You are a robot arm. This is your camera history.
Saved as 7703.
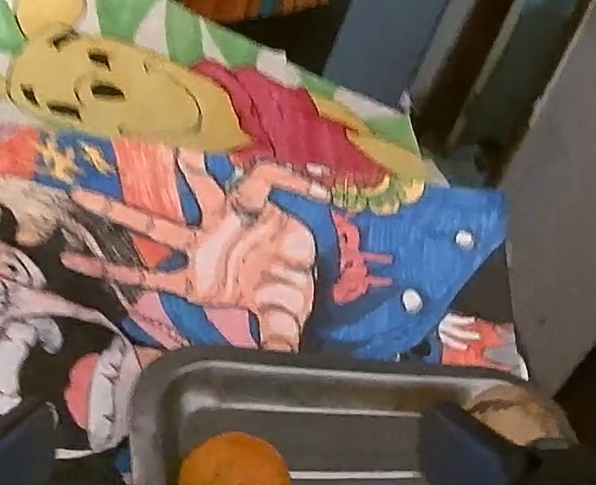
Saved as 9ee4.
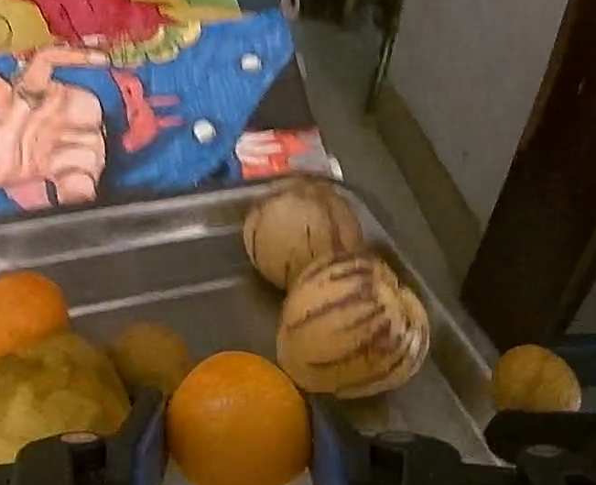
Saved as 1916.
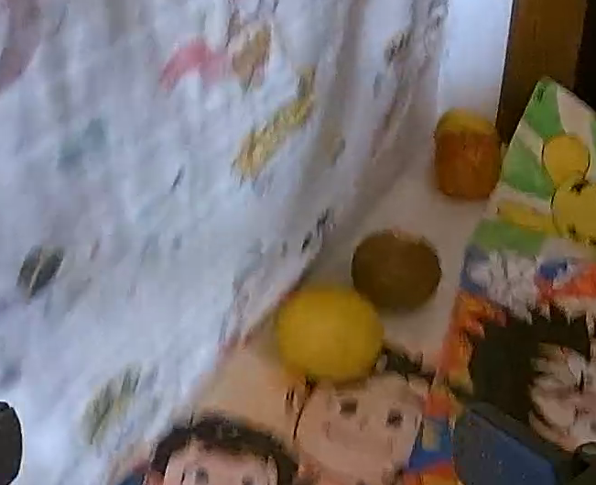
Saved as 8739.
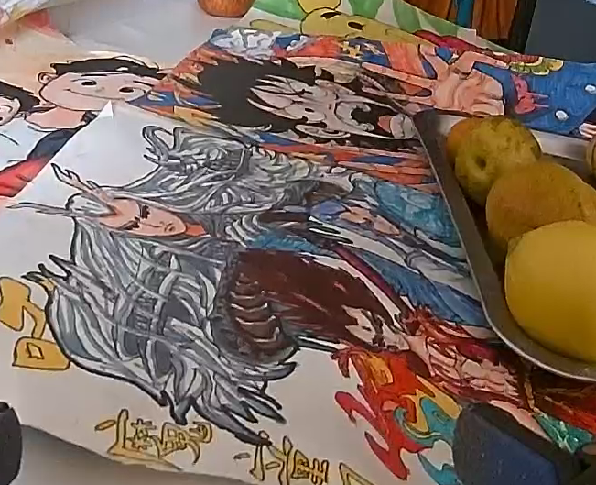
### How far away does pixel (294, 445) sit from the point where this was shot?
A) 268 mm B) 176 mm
B

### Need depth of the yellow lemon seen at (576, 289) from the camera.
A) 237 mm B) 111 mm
A

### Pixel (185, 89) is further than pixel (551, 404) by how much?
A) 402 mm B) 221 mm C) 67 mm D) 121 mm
B

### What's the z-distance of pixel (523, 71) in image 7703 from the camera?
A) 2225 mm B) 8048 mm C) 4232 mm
A

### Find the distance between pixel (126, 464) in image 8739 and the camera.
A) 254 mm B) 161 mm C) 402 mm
B

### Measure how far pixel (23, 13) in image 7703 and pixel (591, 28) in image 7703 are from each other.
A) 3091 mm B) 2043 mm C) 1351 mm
C

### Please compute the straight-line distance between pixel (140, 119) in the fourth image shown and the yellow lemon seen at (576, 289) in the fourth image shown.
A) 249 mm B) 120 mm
A

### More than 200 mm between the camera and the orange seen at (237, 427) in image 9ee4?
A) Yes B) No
B

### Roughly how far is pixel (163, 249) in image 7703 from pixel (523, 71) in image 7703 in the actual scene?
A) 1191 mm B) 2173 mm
B

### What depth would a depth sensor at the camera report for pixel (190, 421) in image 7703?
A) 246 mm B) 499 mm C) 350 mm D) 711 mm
A

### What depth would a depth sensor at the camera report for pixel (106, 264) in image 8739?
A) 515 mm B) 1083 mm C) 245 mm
C

